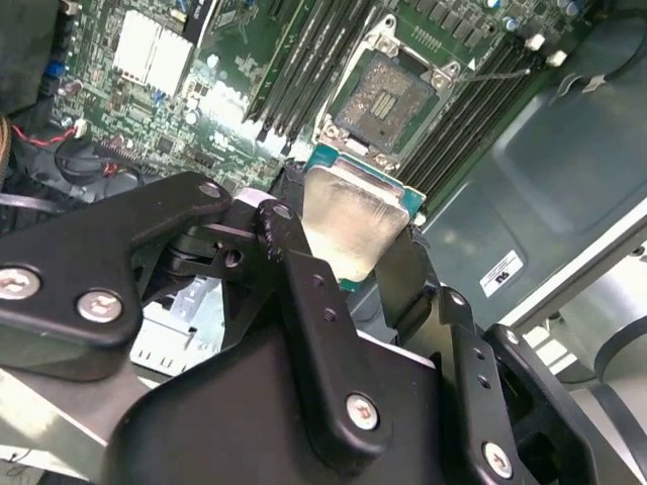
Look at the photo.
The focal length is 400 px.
- So is point 506,36 further from the camera than 0.2 m, would you say? Write 1 for yes and 0 for no.
- 1
- So is point 293,438 further from the camera than 0.08 m, would you say? Write 1 for yes and 0 for no.
- 0
- So is point 263,267 further from the camera than 0.05 m, would you say? Write 1 for yes and 0 for no.
- 1
- So is point 228,254 further from the camera than 0.2 m, would you say? Write 1 for yes and 0 for no.
- 0
- So is point 216,292 further from the camera than 0.13 m, would you say? Write 1 for yes and 0 for no.
- 1
